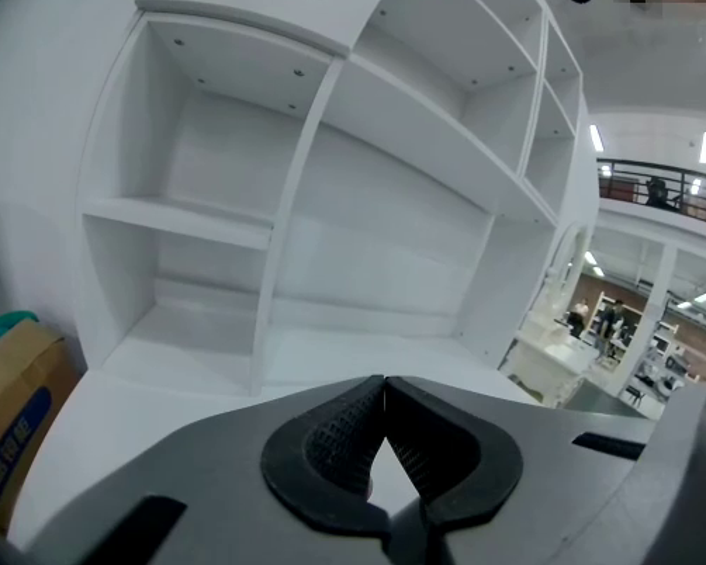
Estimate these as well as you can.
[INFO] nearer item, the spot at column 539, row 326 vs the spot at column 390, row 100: spot at column 390, row 100
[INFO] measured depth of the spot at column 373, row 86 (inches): 9
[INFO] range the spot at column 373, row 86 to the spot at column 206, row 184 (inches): 15
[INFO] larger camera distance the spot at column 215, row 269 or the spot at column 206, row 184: spot at column 215, row 269
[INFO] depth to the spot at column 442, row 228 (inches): 24
